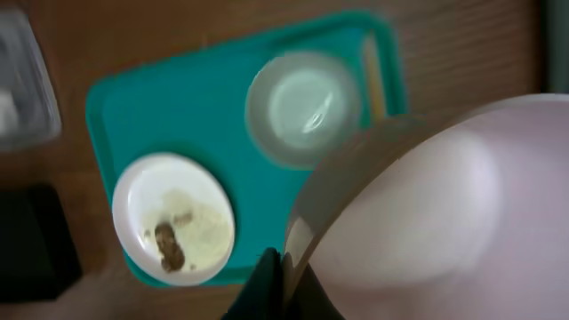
- Between the spot at column 238, row 214 and the spot at column 532, row 29, what's closest to the camera? Use a full sentence.
- Between the spot at column 238, row 214 and the spot at column 532, row 29, the one that comes first in depth is the spot at column 532, row 29.
- Depth to the spot at column 206, row 84, please. Use a full sentence.
- The spot at column 206, row 84 has a depth from the camera of 36.7 centimetres.
- How far is the spot at column 230, row 150 from where the picture was taken? Use a full sentence.
- The image puts the spot at column 230, row 150 at a depth of 37.5 centimetres.
- Compute the depth of the spot at column 389, row 60 in camera coordinates. Use a full sentence.
- Along the camera's viewing axis, the spot at column 389, row 60 is 31.3 centimetres out.
- Depth of the spot at column 525, row 23 from the viewer? Use a full sentence.
- Looking through the camera, the spot at column 525, row 23 is about 28.2 centimetres away.
- Can you estimate how far the spot at column 525, row 23 is from the spot at column 389, row 60? Use a full sentence.
- The direct distance between the spot at column 389, row 60 and the spot at column 525, row 23 works out to 13.0 centimetres.
